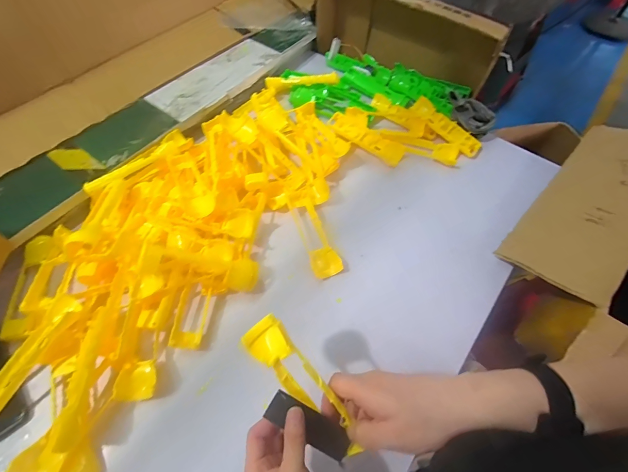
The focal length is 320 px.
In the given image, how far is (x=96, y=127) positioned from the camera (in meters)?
0.612

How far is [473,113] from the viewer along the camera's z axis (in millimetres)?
641

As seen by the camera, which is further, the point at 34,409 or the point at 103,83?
the point at 103,83

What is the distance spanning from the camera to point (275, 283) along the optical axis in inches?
20.86

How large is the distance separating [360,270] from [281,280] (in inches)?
5.20

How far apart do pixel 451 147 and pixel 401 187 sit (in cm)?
14.0

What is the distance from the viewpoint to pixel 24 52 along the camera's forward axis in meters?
0.626

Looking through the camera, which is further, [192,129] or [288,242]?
[192,129]

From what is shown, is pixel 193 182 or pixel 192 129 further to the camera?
pixel 192 129

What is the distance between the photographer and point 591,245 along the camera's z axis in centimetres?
48.5

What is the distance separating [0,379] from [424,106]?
0.838 m

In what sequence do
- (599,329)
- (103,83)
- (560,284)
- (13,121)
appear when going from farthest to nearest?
(103,83)
(13,121)
(560,284)
(599,329)

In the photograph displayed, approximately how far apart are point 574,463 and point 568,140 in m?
0.999

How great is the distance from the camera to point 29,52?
2.072ft

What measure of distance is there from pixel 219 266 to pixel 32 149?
453 millimetres

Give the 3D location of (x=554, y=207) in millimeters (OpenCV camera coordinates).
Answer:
(407, -48, 539)

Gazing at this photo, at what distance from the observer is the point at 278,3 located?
2.672 feet

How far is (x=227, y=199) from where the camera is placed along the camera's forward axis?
1.798ft

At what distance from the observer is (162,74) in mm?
730

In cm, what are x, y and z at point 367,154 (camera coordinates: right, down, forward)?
(11.1, -16.9, 65.7)

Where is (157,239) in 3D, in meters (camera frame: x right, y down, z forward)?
(-0.244, 0.005, 0.496)

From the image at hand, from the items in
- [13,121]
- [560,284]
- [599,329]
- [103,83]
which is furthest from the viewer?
[103,83]

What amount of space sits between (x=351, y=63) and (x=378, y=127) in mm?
208
